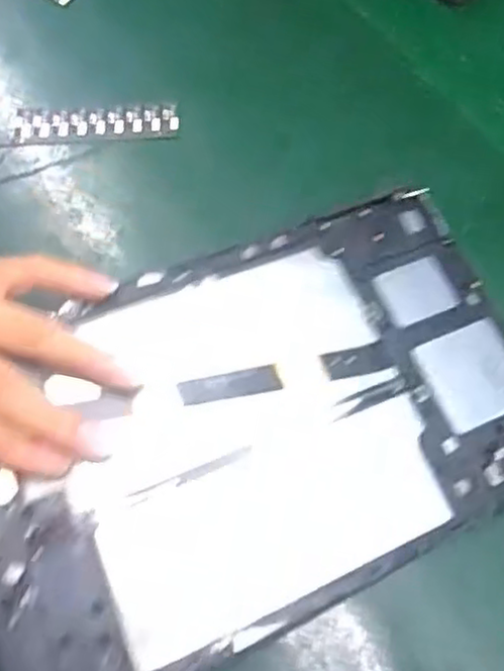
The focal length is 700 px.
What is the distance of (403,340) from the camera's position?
0.312 meters

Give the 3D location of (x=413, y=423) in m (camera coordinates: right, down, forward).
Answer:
(0.069, 0.037, 0.303)

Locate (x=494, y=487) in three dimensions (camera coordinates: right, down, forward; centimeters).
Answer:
(10.0, 6.1, 29.3)

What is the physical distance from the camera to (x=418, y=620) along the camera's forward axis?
0.961ft

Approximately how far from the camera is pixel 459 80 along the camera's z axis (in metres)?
0.434

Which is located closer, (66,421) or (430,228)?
(66,421)

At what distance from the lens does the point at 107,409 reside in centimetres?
29.5

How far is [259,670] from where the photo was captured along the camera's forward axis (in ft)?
0.922

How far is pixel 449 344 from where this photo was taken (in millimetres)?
313

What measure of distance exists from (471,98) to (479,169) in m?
0.049

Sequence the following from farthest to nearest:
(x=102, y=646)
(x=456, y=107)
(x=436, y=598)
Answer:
1. (x=456, y=107)
2. (x=436, y=598)
3. (x=102, y=646)

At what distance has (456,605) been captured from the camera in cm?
29.5

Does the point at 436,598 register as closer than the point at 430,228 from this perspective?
Yes

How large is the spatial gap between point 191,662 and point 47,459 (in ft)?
0.297

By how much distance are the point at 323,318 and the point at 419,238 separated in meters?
0.065

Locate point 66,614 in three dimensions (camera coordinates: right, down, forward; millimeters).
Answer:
(-66, 98, 269)

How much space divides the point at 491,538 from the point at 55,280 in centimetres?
21.3

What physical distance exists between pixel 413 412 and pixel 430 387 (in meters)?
0.014

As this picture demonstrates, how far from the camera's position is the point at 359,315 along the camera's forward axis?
1.031ft

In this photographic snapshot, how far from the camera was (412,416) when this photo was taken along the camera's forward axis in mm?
304

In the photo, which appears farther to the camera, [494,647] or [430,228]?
[430,228]

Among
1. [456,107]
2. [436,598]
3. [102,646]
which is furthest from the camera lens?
[456,107]

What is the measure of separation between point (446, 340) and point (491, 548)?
88 millimetres
